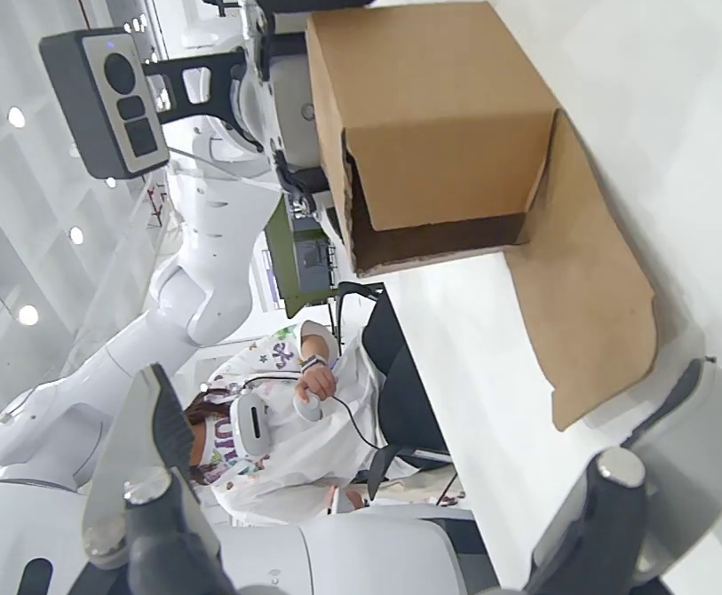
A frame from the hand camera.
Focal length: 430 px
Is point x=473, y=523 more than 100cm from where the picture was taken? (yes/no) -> no
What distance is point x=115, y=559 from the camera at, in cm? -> about 7.6cm
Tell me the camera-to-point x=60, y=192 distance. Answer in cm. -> about 545.7cm
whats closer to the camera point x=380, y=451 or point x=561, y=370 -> point x=561, y=370
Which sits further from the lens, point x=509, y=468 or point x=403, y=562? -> point x=403, y=562
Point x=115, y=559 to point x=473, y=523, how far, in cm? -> about 63.8cm
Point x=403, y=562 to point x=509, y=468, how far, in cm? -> about 30.6cm
